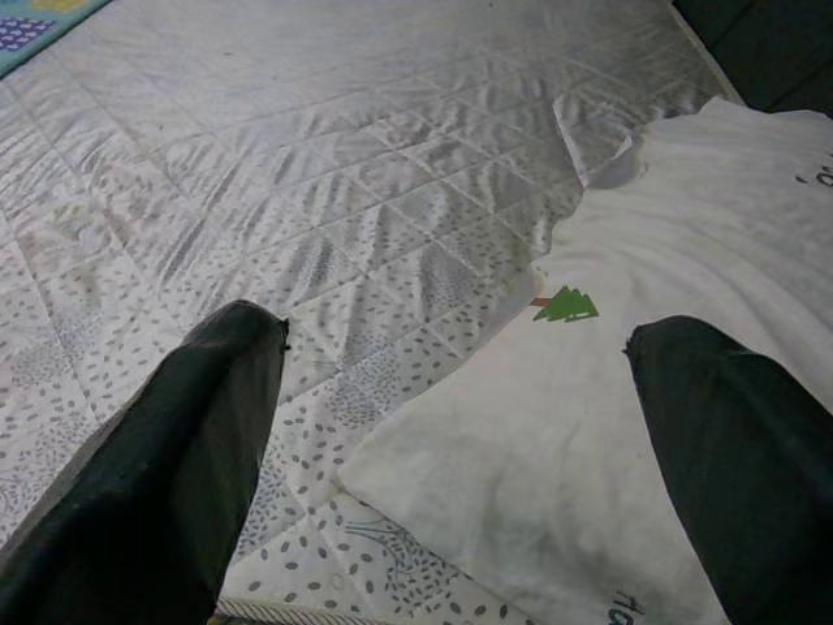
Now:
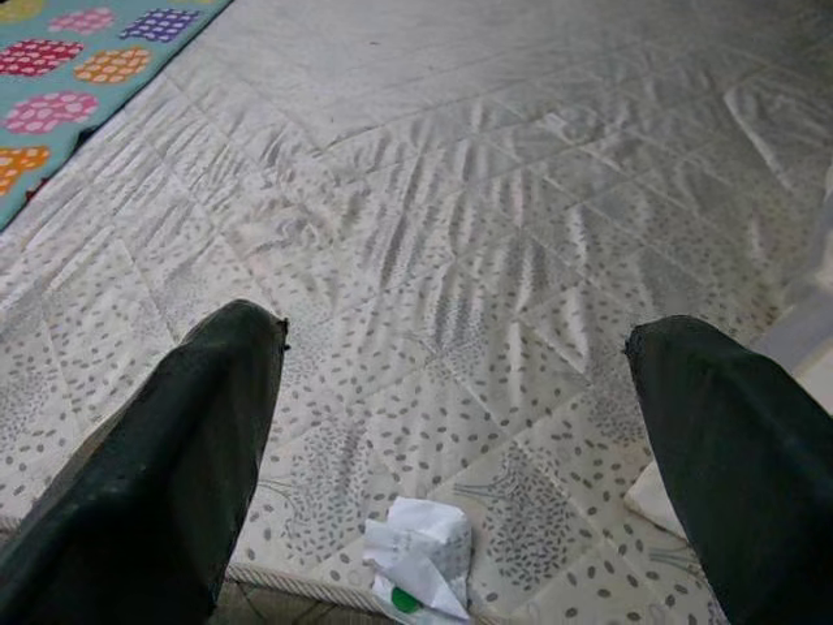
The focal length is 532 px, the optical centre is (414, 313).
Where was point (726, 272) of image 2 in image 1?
[501, 265]
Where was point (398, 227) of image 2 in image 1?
[195, 229]
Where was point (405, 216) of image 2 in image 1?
[205, 219]
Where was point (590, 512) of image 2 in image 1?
[300, 491]
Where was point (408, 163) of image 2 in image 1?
[224, 168]
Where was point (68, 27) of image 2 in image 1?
out of view
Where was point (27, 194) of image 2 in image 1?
out of view
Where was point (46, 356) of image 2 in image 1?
out of view
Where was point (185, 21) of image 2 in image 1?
[39, 30]
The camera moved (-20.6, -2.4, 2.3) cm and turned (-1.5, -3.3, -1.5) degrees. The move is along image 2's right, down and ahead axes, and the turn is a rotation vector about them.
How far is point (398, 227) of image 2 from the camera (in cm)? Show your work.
In image 1: (195, 229)
Lens distortion: small
Without the rotation = (195, 229) rotated by (1.5, 3.3, 1.5) degrees = (232, 211)
Disparity in x = 232 - 398 = -166 px
Pixels from centre = 232 - 414 = -182 px
Depth = (focal length · move right - pixels from centre · move ahead) / disparity = (532 · (-20.6) - (-182) · 2.3) / (-166) = (-10959.2 - (-418.6)) / (-166) = -10540.6 / (-166) = 63.5 cm
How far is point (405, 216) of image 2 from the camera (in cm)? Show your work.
In image 1: (205, 219)
Lens distortion: small
Without the rotation = (205, 219) rotated by (1.5, 3.3, 1.5) degrees = (241, 202)
Disparity in x = 241 - 405 = -164 px
Pixels from centre = 241 - 414 = -173 px
Depth = (focal length · move right - pixels from centre · move ahead) / disparity = (532 · (-20.6) - (-173) · 2.3) / (-164) = (-10959.2 - (-397.9)) / (-164) = -10561.3 / (-164) = 64.4 cm
